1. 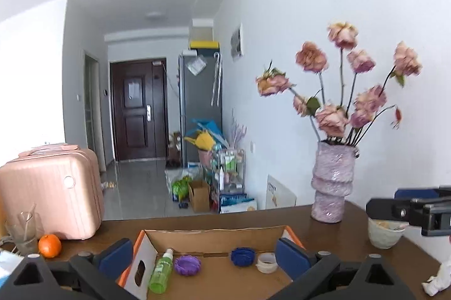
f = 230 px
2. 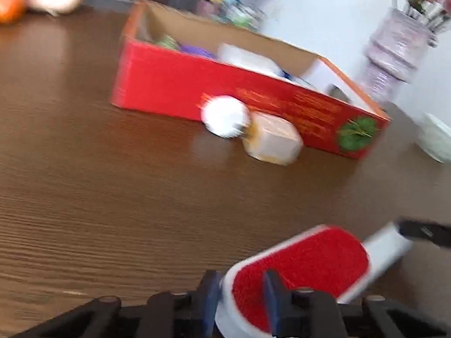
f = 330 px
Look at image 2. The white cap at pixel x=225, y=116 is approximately 4.7 cm in width.
